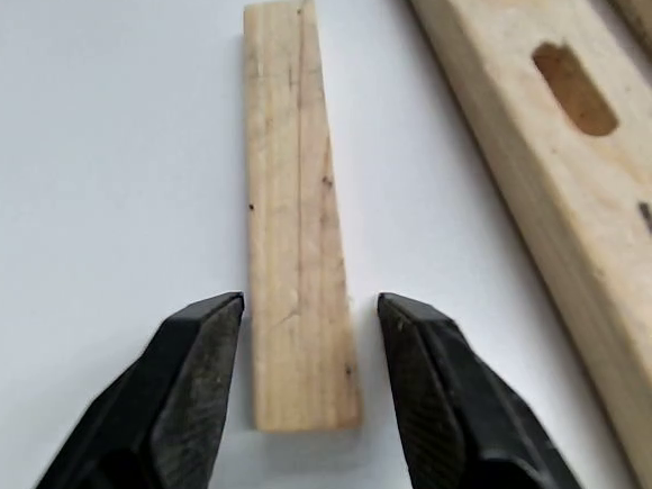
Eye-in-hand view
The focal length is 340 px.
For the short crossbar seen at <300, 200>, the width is 2.7 cm.
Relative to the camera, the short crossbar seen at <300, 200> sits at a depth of 10.3 cm.
